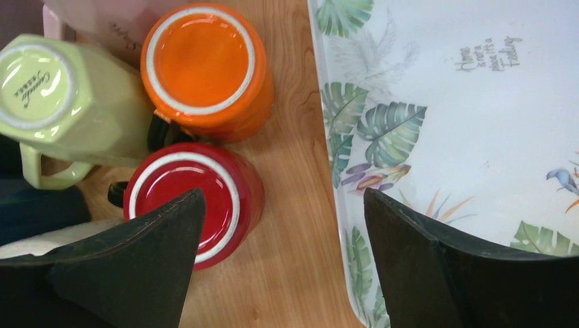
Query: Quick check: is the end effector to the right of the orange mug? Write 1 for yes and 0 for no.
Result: 1
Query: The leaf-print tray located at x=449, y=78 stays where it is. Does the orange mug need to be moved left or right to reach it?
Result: right
